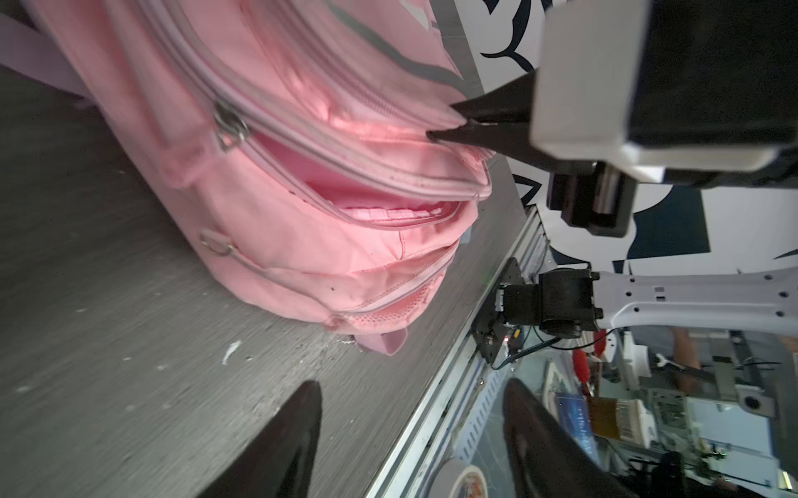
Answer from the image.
Does a leftward translation of the gripper move it toward the bag at (270, 109)?
Yes

Would the gripper's fingertips be past the bag at (270, 109) after a 10 cm push forward?
Yes

As pictured, are the gripper fingers to the right or the left of the metal zip slider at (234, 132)?
Right

